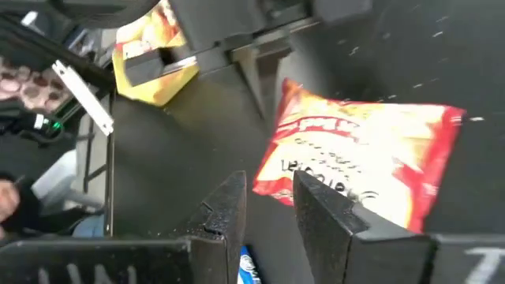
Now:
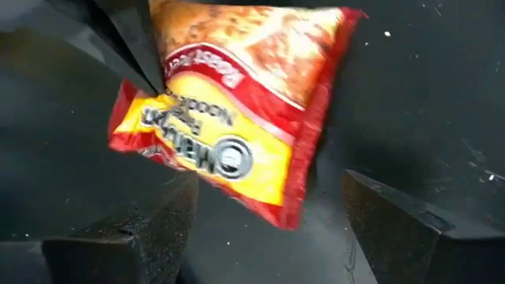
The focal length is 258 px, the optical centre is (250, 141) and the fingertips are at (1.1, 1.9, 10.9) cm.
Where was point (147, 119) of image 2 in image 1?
[284, 168]
